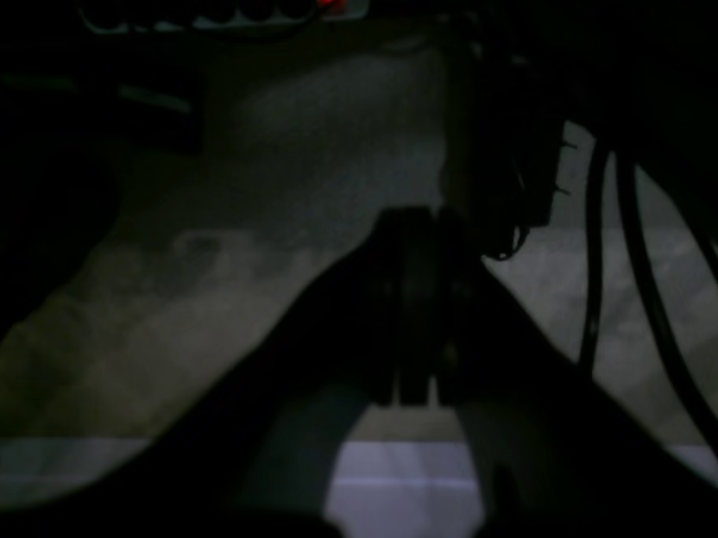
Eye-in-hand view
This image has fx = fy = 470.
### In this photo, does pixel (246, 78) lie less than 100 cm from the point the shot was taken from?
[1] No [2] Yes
2

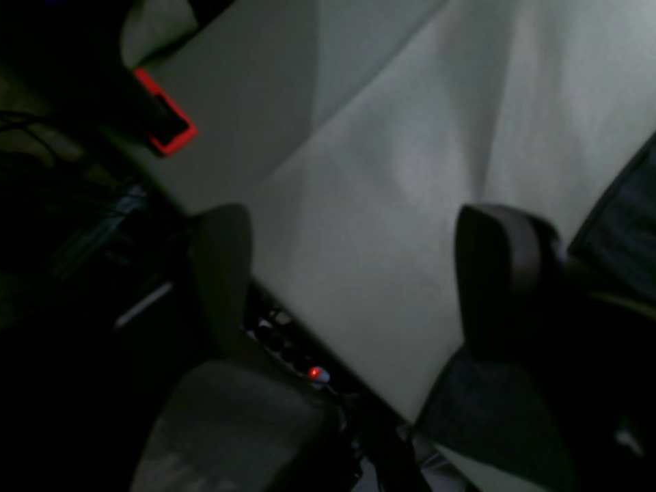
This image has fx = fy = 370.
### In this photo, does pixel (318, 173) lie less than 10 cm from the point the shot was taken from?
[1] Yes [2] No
2

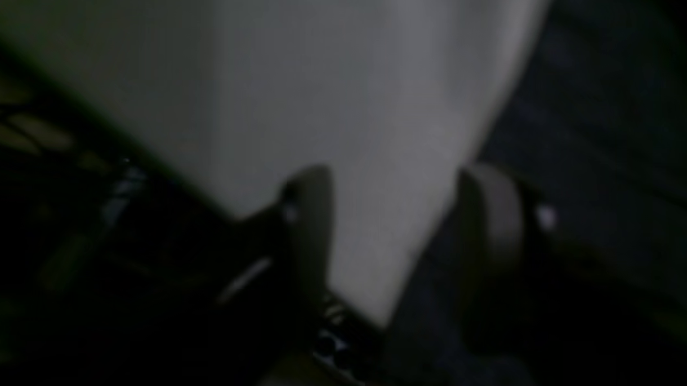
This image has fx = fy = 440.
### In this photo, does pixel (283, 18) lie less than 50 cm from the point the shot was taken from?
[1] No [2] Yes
2

